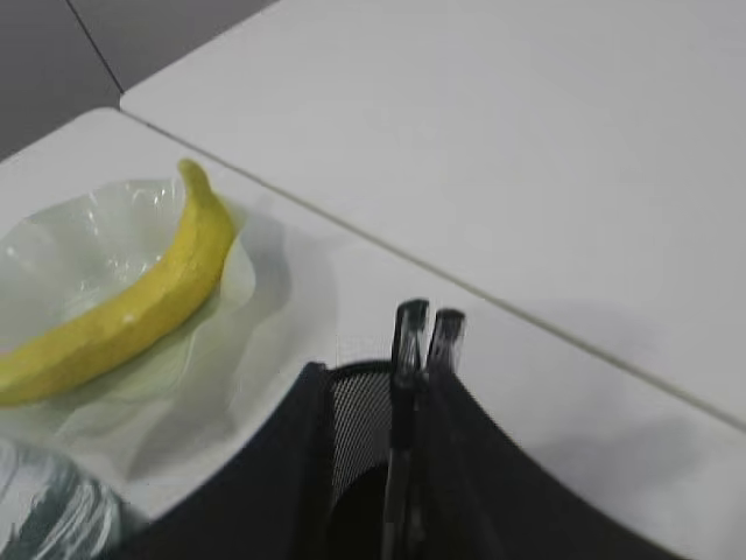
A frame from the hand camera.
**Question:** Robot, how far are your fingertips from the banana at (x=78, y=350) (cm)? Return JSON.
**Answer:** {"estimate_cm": 29.7}

